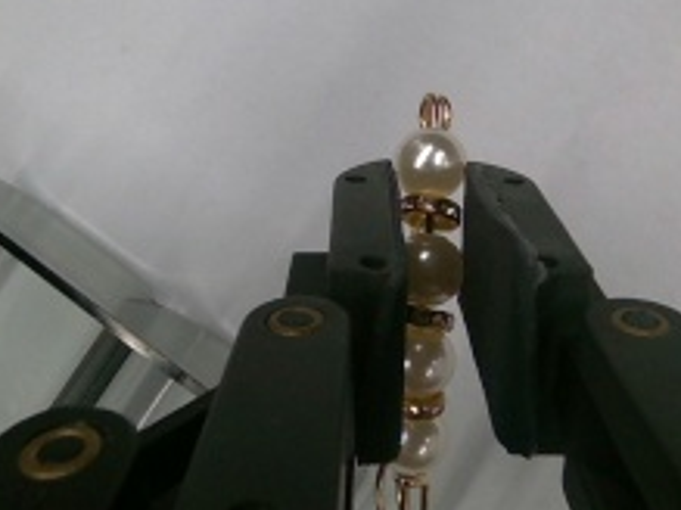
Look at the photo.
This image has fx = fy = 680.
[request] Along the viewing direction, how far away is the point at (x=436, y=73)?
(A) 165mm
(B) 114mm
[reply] (A)
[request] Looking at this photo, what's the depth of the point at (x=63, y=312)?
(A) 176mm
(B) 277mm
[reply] (A)
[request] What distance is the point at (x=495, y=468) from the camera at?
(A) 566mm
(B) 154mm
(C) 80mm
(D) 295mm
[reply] (B)
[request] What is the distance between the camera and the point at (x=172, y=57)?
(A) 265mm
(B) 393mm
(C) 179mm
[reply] (C)
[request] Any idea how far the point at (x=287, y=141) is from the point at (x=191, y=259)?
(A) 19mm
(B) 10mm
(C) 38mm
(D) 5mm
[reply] (C)
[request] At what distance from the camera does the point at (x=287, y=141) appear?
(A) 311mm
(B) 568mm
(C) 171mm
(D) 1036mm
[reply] (C)
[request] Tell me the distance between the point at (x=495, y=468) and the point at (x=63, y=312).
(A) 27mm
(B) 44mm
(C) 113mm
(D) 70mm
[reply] (C)
